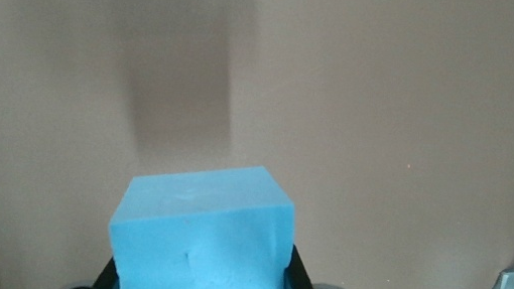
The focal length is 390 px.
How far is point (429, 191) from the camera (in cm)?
30.9
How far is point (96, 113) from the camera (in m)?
0.253
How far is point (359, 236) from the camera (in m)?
0.308
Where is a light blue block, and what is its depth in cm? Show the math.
Position in the image: (202, 240)
Edge pixels: (117, 266), (285, 266)
Span in pixels = 285 − 117 = 168 px
Real span ≈ 5.6 cm
Distance from the camera = focal length × real span / span in pixels = 390 × 5.6 / 168 = 13.0 cm
